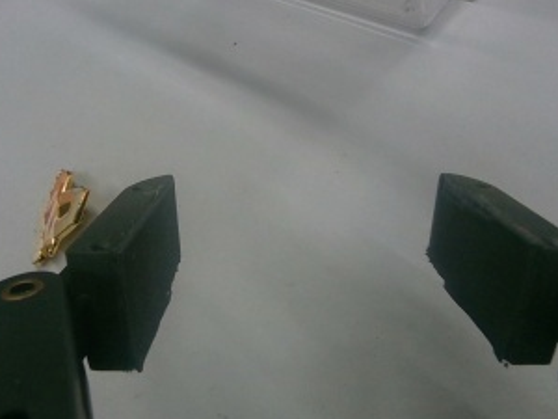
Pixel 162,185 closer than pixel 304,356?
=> yes
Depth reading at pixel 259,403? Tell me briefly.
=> About 0.114 m from the camera.
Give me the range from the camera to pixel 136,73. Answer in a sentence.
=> I'd estimate 0.189 m.
